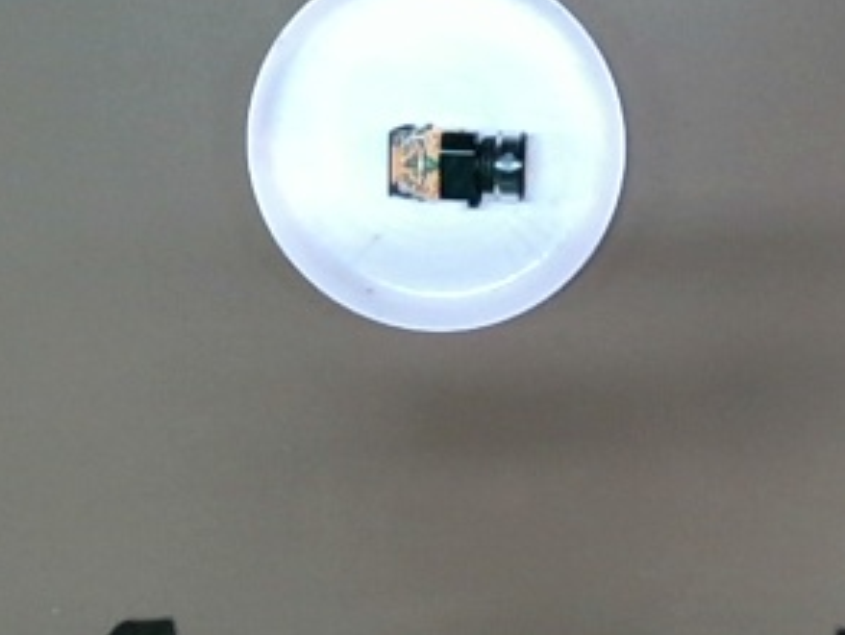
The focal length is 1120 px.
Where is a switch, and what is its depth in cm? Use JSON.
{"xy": [457, 168], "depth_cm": 55.1}
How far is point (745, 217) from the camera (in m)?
0.581
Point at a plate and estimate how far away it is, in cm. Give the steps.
Location: (338, 246)
Edge pixels: (302, 9), (571, 278)
Size in pixels = √((571 − 302)² + (278 − 9)²) = 380 px
Physical size ≈ 18.6 cm
Distance = focal length × physical size / size in pixels = 1120 × 18.6 / 380 = 54.8 cm
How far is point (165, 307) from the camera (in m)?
0.575
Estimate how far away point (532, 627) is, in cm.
61.8
